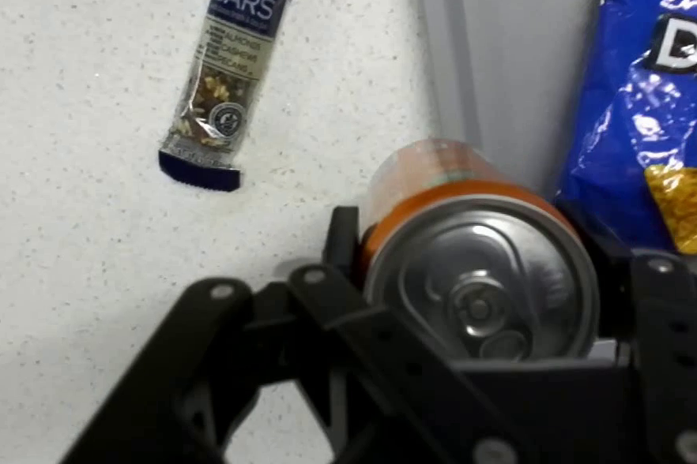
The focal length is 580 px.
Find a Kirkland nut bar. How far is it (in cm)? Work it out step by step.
Position in the image: (240, 45)
Opposite edges: (203, 25), (274, 47)
Size in the image = √((274 − 203)² + (47 − 25)²) = 74 px
Actual size ≈ 3.6 cm
Distance from the camera = focal length × actual size / size in the image = 580 × 3.6 / 74 = 28.2 cm
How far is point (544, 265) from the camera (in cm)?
13.8
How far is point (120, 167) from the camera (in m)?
0.318
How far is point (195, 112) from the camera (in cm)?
29.1
